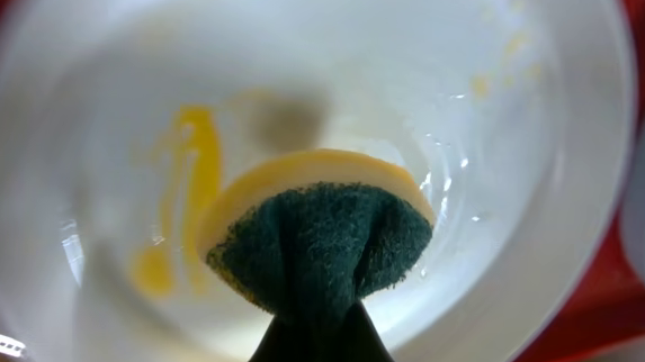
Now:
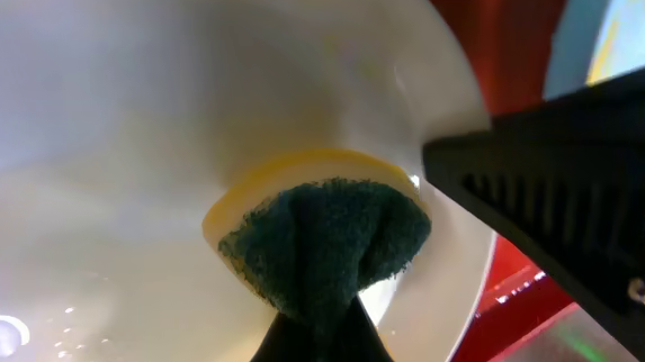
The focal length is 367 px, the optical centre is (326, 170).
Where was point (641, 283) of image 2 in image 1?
out of view
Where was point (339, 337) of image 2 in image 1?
on the gripper
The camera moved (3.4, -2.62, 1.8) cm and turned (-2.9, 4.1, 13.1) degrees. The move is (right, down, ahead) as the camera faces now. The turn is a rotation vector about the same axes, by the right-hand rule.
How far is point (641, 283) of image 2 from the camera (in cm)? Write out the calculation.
Match in image 1: out of view, so can't triangulate
Depth by eye ≈ 7.9 cm
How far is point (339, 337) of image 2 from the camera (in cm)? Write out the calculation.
Match in image 1: it moves with the camera, so can't triangulate
Depth by eye ≈ 6.4 cm
